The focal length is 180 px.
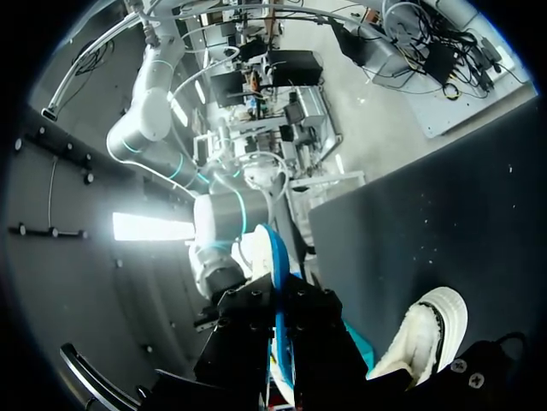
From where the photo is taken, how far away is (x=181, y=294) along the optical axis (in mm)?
3341

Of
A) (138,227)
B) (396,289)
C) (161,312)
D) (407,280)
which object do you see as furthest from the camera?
(161,312)

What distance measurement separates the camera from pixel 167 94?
333mm

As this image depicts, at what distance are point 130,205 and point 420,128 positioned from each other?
342.3cm

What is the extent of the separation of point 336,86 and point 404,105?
894 millimetres

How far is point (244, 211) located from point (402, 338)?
366 mm

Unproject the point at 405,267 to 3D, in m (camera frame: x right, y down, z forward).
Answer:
(0.182, 0.081, 0.205)

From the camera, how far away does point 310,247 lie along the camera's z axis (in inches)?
52.22

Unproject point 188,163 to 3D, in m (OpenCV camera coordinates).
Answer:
(-0.293, -0.152, 0.516)

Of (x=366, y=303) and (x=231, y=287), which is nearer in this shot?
(x=231, y=287)

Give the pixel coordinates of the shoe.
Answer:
(422, 337)

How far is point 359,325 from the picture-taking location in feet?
1.210

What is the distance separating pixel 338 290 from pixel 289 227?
866 mm

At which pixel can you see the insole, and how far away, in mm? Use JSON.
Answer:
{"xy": [277, 282], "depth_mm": 99}

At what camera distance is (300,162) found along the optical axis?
318.0cm

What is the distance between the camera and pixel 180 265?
3691 millimetres

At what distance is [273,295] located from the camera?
93 millimetres

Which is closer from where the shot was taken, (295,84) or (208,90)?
(295,84)

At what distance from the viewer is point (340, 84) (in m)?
1.309
